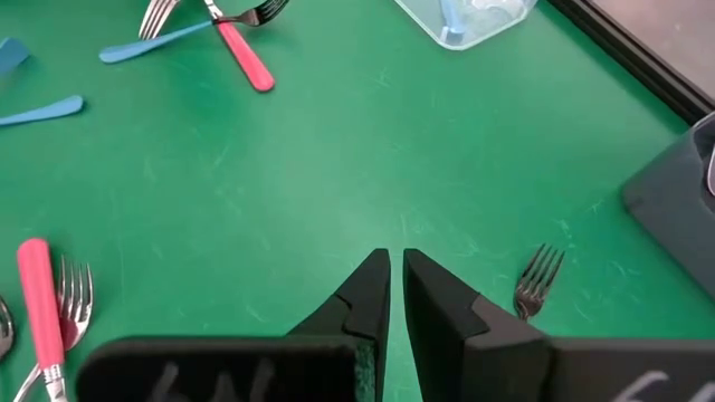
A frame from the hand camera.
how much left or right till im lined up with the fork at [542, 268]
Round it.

0.13 metres right.

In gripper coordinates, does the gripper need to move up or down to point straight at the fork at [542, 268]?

Down.

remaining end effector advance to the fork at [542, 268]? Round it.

0.15 metres.

